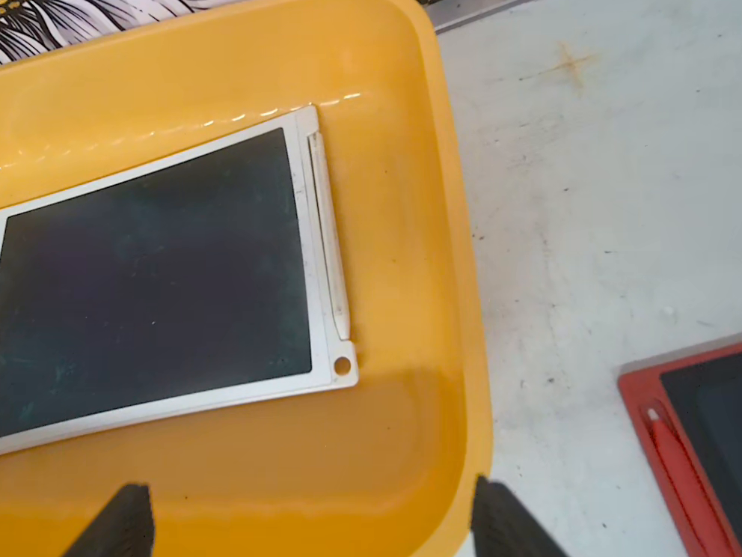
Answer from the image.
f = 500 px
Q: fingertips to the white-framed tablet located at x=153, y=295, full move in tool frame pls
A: It's 9.5 centimeters left, 8.1 centimeters down and 18.0 centimeters forward in the gripper's frame.
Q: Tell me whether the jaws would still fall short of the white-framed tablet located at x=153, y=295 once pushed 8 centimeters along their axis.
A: Yes.
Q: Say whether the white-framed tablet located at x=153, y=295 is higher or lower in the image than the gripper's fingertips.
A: The white-framed tablet located at x=153, y=295 is higher in the image.
